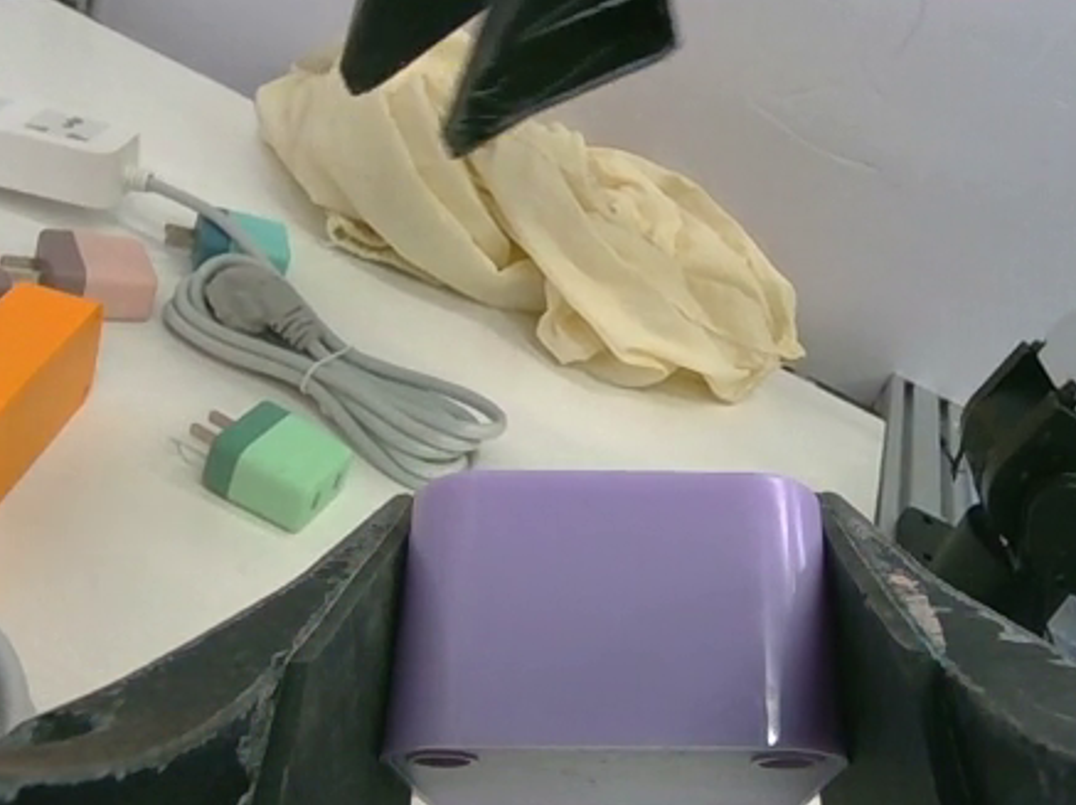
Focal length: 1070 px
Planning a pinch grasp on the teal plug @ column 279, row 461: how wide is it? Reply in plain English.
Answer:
For the teal plug @ column 279, row 461, the width is 4 centimetres.
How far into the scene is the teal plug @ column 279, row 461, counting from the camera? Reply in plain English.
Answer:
Measured from the camera, the teal plug @ column 279, row 461 is 42 centimetres away.
